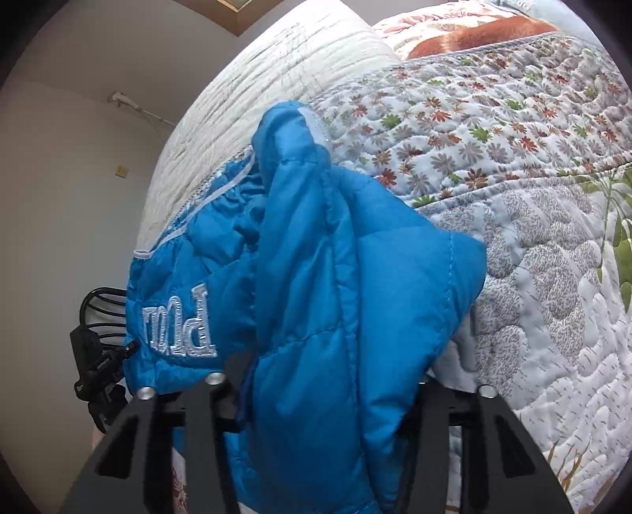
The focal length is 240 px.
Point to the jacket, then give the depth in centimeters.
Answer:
[316,253], 8.6 centimeters

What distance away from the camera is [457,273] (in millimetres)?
72

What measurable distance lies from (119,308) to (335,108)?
141.7 centimetres

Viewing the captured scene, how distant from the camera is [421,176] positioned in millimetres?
123

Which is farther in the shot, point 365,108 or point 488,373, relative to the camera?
point 365,108

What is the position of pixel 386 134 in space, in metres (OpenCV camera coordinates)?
(0.046, -0.089, 0.139)

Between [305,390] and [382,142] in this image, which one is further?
[382,142]

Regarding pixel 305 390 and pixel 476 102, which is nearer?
pixel 305 390

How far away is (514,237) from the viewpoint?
0.088 metres

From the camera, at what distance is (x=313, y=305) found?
3.24 inches

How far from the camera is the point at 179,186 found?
428mm

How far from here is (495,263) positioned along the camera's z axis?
0.306 feet

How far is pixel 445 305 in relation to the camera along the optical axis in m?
0.071

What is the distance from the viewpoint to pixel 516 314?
8.2 cm

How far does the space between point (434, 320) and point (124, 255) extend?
1559 mm

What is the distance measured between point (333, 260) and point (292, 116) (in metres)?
0.086

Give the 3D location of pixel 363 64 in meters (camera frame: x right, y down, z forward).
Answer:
(0.046, -0.202, 0.173)

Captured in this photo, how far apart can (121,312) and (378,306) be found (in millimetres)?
1451
